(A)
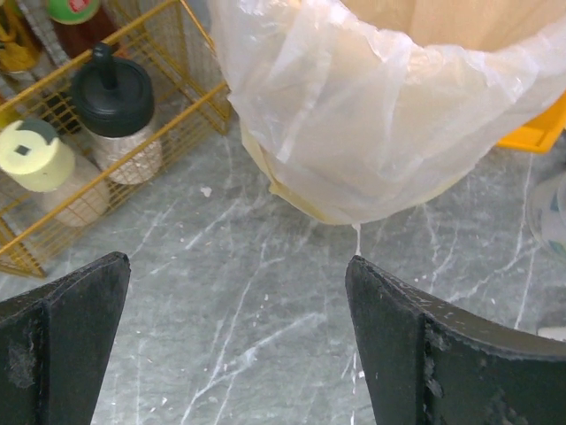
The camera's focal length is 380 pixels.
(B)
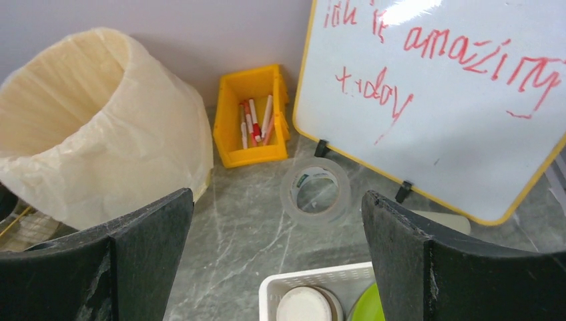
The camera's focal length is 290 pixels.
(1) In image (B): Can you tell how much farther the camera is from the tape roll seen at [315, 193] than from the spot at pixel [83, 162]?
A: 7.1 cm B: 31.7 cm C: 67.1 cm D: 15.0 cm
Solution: D: 15.0 cm
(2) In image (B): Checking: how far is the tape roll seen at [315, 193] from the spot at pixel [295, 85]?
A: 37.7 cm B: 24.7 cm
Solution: B: 24.7 cm
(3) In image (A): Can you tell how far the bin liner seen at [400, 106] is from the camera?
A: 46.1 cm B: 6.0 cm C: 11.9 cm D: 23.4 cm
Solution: D: 23.4 cm
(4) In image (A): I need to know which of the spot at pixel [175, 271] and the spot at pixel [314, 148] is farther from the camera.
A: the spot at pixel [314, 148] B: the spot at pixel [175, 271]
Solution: B: the spot at pixel [175, 271]
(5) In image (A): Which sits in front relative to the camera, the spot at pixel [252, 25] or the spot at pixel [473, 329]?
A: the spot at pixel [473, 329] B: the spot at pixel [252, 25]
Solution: A: the spot at pixel [473, 329]
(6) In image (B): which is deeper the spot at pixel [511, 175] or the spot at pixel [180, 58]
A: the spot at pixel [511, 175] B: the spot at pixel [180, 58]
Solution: B: the spot at pixel [180, 58]
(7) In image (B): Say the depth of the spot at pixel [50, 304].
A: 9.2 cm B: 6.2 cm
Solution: B: 6.2 cm
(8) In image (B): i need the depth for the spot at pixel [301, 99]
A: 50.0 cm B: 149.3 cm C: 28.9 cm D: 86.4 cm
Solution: A: 50.0 cm
